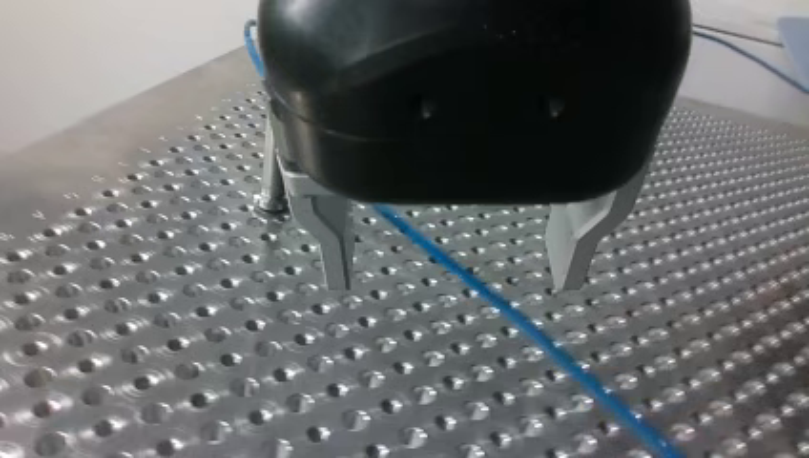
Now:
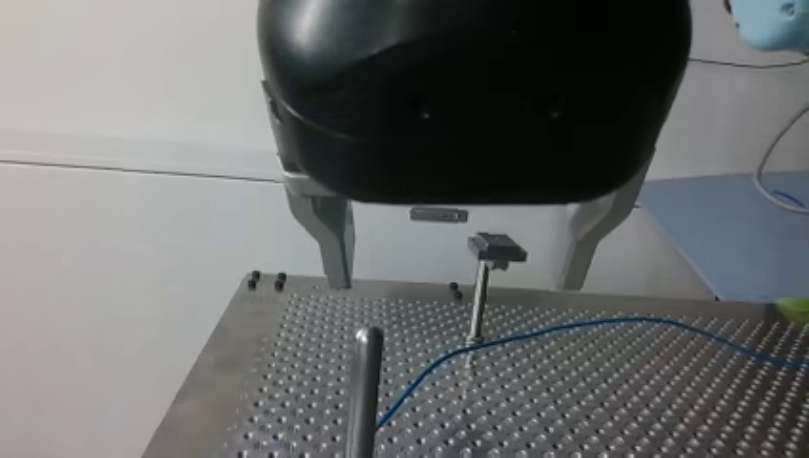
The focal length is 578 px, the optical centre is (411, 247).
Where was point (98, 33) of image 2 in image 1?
out of view
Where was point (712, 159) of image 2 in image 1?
out of view
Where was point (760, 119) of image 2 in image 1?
out of view
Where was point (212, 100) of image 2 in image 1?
out of view
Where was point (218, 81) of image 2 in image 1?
out of view
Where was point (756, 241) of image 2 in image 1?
out of view
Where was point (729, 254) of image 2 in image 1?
out of view
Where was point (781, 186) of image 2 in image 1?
out of view
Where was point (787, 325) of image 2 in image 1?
out of view
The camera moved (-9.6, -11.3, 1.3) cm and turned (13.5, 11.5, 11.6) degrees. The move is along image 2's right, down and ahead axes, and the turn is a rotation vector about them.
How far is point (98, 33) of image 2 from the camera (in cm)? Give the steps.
In image 1: out of view, so can't triangulate
Depth by eye ≈ 105.8 cm
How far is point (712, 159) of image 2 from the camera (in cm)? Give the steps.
In image 1: out of view, so can't triangulate
Depth by eye ≈ 125.3 cm
